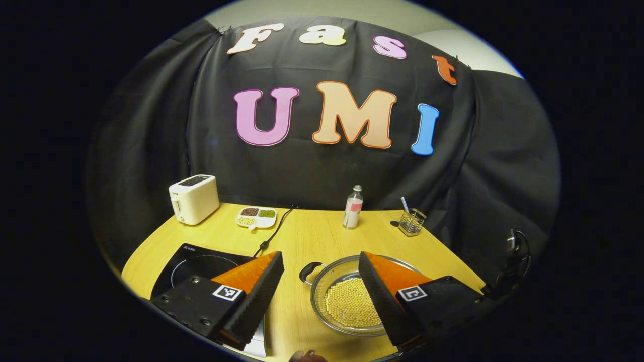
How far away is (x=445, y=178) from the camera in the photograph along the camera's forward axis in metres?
0.702

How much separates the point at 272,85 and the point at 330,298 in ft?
2.779

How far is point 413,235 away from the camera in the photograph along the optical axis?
0.531 meters

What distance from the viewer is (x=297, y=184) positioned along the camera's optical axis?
28.01 inches

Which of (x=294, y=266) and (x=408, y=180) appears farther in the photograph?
(x=408, y=180)

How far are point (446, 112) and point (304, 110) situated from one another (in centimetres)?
71.8

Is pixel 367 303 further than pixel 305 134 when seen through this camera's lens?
No

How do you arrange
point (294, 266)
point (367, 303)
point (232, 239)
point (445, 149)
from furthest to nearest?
point (445, 149)
point (232, 239)
point (294, 266)
point (367, 303)

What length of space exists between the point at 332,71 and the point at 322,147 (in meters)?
0.401

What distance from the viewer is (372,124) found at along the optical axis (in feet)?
1.966

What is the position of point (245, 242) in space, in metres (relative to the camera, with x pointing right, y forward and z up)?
(-0.245, 0.443, -0.206)

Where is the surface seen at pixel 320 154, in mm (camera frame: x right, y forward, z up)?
(-6, 663, 146)

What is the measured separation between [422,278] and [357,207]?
1.582 ft

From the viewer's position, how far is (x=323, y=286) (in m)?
0.260

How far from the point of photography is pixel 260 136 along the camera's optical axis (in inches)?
24.85

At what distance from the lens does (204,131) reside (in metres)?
0.603

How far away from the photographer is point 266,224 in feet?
1.766

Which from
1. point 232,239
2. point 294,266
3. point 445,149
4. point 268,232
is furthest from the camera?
point 445,149

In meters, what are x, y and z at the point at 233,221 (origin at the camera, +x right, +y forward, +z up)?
(-0.340, 0.538, -0.158)

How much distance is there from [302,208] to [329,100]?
55.9 centimetres

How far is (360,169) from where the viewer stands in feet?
2.236

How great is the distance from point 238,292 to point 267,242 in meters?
0.432

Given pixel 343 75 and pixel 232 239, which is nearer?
pixel 232 239
